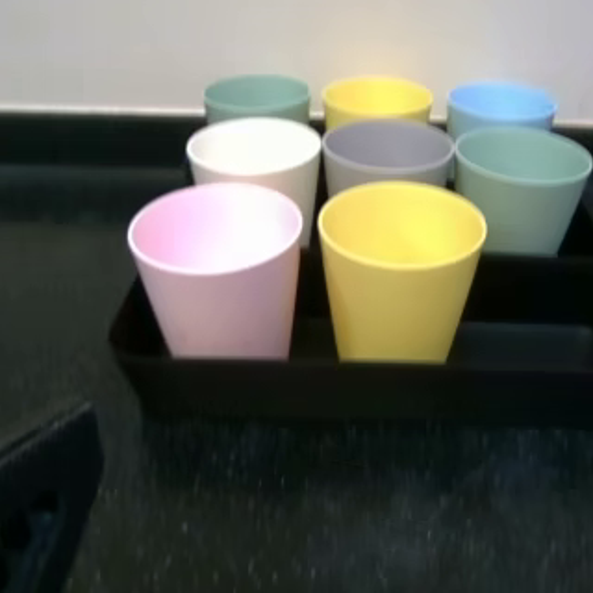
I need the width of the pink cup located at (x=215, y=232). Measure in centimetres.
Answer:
6.5
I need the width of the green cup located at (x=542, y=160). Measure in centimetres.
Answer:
6.7
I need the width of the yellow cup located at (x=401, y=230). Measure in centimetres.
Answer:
6.3
